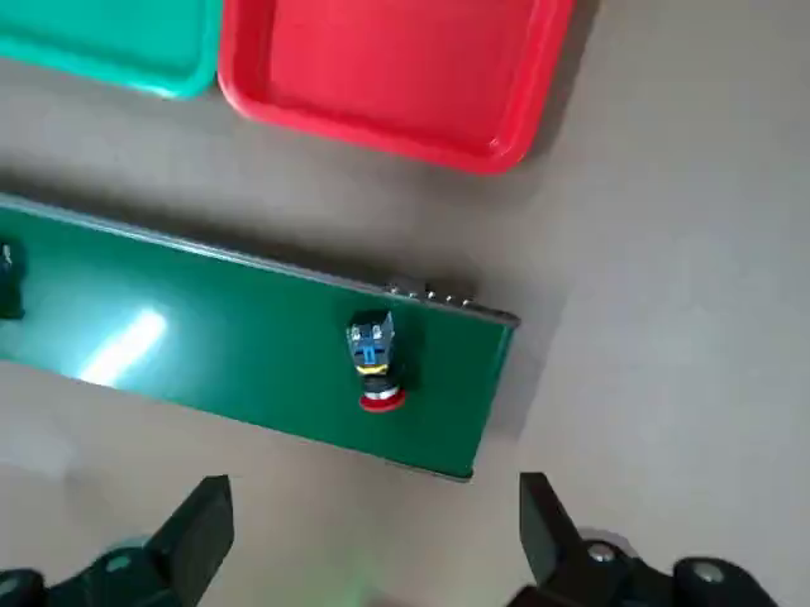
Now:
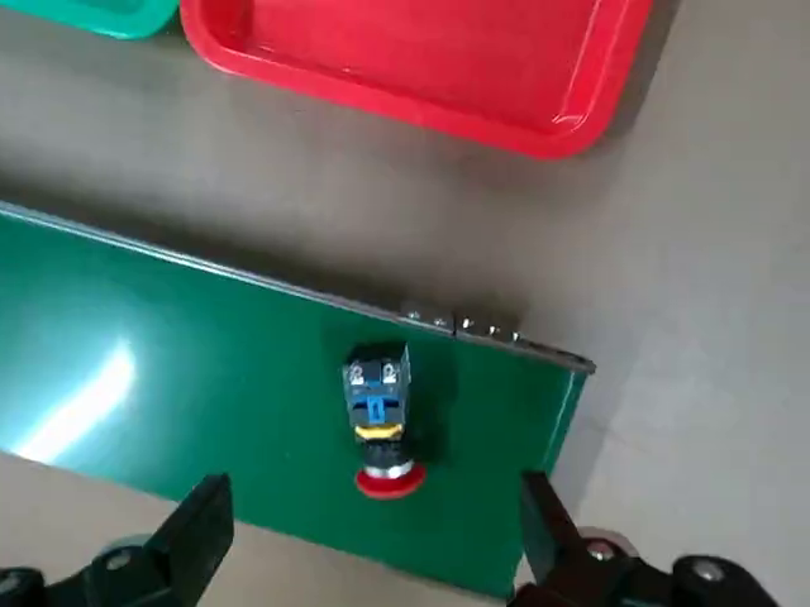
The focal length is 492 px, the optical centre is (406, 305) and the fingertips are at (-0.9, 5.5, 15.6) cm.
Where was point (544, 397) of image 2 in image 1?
[487, 343]
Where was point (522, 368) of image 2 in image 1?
[469, 324]
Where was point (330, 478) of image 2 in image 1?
[341, 400]
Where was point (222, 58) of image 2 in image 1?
[251, 112]
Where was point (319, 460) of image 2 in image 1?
[333, 388]
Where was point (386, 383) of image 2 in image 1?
[375, 338]
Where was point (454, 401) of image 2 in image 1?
[424, 346]
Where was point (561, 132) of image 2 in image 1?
[495, 156]
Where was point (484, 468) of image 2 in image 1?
[447, 391]
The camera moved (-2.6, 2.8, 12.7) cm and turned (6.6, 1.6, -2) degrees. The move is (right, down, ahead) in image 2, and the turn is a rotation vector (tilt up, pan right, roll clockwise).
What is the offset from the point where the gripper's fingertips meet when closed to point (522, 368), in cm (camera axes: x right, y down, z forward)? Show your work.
In image 1: (469, 324)
Lens distortion: small
With the camera's turn undone = (469, 324) rotated by (-6.6, -1.6, 2) degrees = (454, 383)
Disparity in x = 454 - 522 = -68 px
Pixels from centre = 454 - 406 = 48 px
Depth = (focal length · move right - pixels from centre · move ahead) / disparity = (492 · (-2.6) - 48 · 12.7) / (-68) = (-1279.2 - 609.6) / (-68) = -1888.8 / (-68) = 27.8 cm
Right of the camera = (x - centre x) · depth / focal length = (522 - 406) · 27.8 / 492 = 6.6 cm
Down from the camera = (y - centre y) · depth / focal length = (368 - 305) · 27.8 / 492 = 3.6 cm
From the fingertips = (right, down, depth) - fingertips = (6.6, 3.6, 27.8) - (-0.9, 5.5, 15.6) = (7.5, -1.9, 12.2) cm
Between the fingers? no
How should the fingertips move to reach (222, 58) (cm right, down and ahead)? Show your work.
In image 1: (251, 112)
Lens distortion: small
With the camera's turn undone = (251, 112) rotated by (-6.6, -1.6, 2) degrees = (248, 168)
Disparity in y = 168 - 58 = 110 px
Pixels from centre = 168 - 305 = -137 px
Depth = (focal length · move down - pixels from centre · move ahead) / disparity = (492 · 2.8 - (-137) · 12.7) / 110 = (1377.6 - (-1739.9)) / 110 = 3117.5 / 110 = 28.3 cm
Right of the camera ≈ -10.8 cm
Down from the camera ≈ -14.3 cm
From the fingertips = (right, down, depth) - fingertips = (-10.8, -14.3, 28.3) - (-0.9, 5.5, 15.6) = (-9.9, -19.8, 12.7) cm
Between the fingers? no
